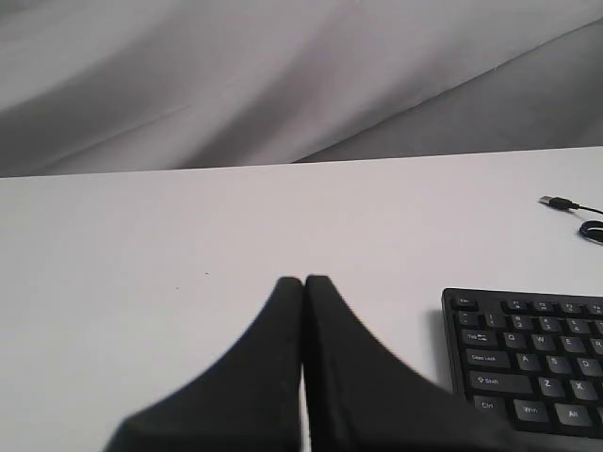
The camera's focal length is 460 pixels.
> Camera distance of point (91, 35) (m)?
About 0.665 metres from the camera.
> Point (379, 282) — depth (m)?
It's 0.429 metres away.
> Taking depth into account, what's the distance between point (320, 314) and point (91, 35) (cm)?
roughly 69.4 centimetres
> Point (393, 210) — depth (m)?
It's about 0.526 metres away.
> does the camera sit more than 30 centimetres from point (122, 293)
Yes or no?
Yes
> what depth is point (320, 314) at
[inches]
Close to 3.8 inches.
